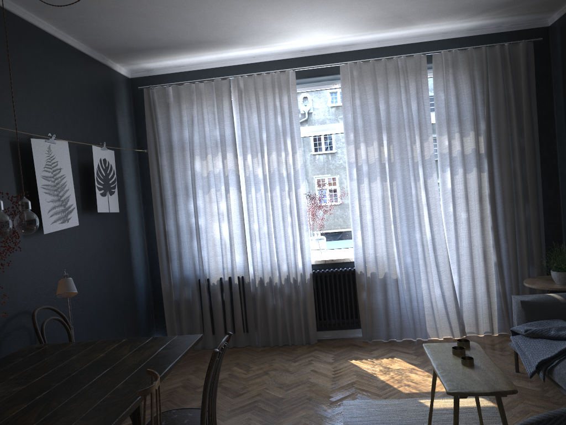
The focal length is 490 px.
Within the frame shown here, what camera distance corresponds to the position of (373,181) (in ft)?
15.9

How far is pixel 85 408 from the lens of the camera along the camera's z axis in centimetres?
197

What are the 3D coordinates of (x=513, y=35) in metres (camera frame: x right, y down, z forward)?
(2.27, -1.81, 4.82)

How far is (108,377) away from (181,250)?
288cm

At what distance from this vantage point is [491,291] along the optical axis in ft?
15.6

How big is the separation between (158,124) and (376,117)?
225 centimetres

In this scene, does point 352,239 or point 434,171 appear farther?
point 352,239

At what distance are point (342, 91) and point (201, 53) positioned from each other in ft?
4.75

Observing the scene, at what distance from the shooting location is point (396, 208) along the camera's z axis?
4.81m

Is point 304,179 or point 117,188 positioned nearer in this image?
point 117,188

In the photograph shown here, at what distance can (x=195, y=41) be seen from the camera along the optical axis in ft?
14.7

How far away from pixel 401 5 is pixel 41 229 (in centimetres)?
332

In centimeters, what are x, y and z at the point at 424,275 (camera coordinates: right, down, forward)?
(139, 55, 482)

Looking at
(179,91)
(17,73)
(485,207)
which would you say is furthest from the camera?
(179,91)

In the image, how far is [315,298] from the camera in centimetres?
501

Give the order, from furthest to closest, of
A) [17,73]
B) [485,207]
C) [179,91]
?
1. [179,91]
2. [485,207]
3. [17,73]

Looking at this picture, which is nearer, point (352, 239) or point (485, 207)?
point (485, 207)

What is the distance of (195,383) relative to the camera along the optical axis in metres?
4.17

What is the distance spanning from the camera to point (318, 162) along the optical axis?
17.4ft

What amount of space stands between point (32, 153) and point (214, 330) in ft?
8.42

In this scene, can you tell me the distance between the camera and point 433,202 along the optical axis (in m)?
4.76

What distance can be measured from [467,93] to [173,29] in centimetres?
279

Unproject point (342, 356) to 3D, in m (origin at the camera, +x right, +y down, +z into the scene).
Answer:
(0.56, 1.26, 4.54)
